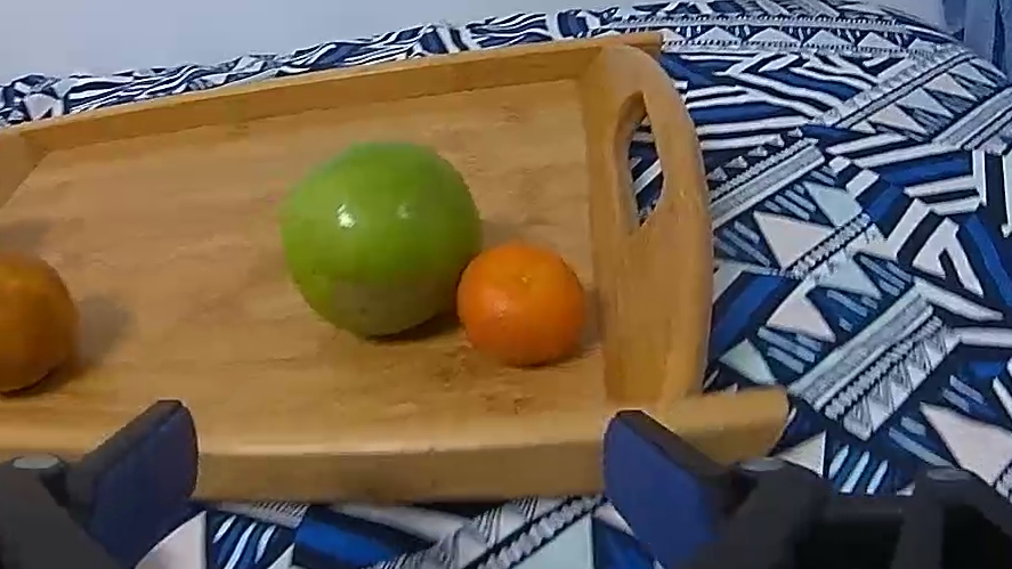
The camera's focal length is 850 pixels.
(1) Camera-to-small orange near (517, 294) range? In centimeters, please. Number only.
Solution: 23.0
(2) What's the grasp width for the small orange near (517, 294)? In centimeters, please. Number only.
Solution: 3.6
